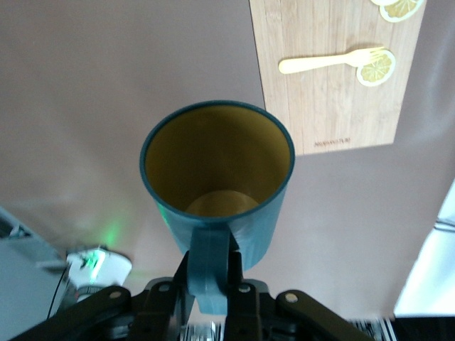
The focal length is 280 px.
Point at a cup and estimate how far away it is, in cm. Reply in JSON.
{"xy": [217, 163], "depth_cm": 21.5}
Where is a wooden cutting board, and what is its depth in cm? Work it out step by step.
Pixel: (330, 113)
Edge pixels: (261, 77), (407, 77)
Apparent span = 407 - 261 = 146 px
Real span ≈ 24.2 cm
Distance = focal length × real span / apparent span = 280 × 24.2 / 146 = 46.4 cm
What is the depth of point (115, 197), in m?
0.727
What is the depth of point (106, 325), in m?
0.103
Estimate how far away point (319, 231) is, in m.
0.790
